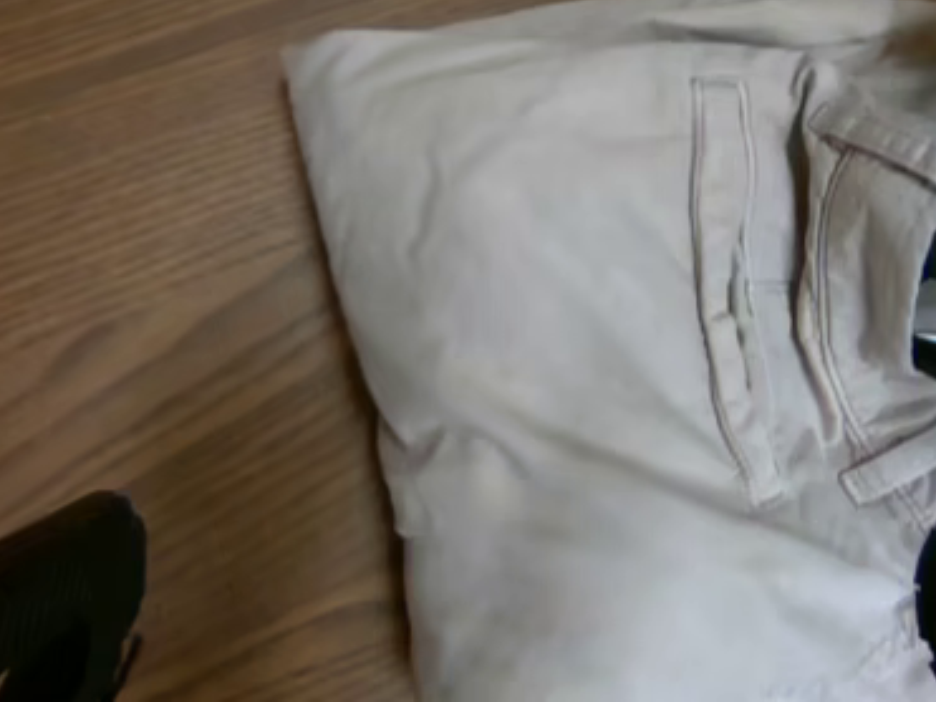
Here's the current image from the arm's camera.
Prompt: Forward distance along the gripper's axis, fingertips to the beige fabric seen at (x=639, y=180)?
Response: approx. 211 mm

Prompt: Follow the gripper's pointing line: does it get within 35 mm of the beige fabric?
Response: nope

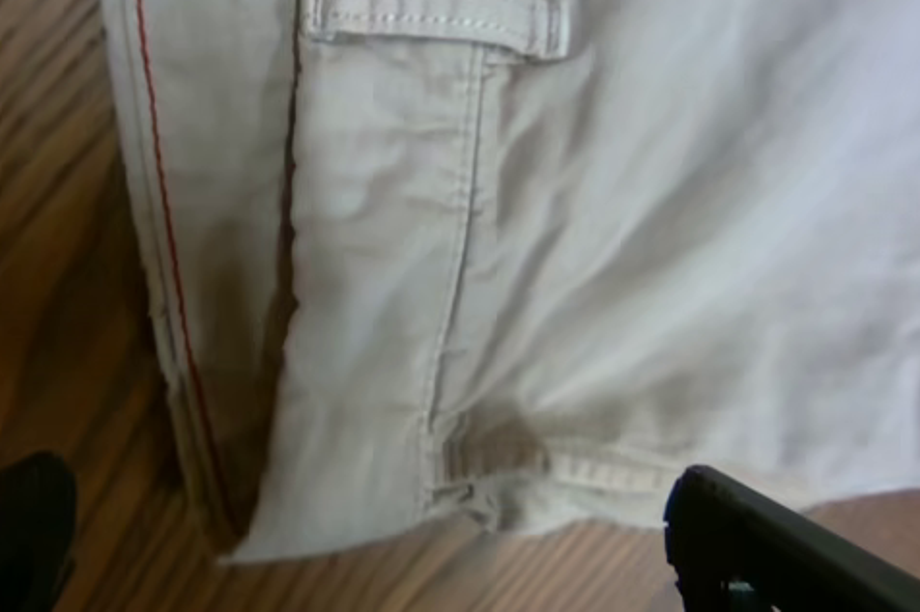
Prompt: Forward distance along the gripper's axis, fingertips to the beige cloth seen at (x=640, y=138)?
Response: approx. 67 mm

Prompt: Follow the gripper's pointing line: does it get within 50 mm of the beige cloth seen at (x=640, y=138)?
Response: nope

